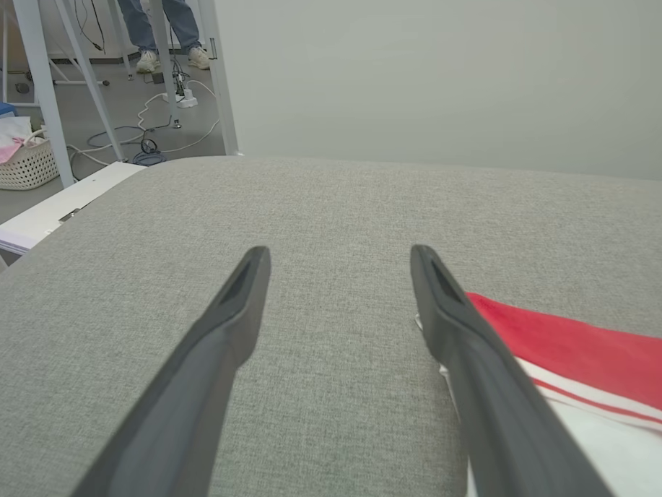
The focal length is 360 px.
depth to the surface at (52,386) - 8.0 inches
the surface at (108,123) z distance from camera - 48.0 inches
range to the surface at (527,441) - 2.3 inches
the surface at (603,440) depth from viewpoint - 6.3 inches
range delta the surface at (238,125) minus the surface at (523,240) - 16.2 inches
distance camera to the surface at (119,187) - 16.7 inches
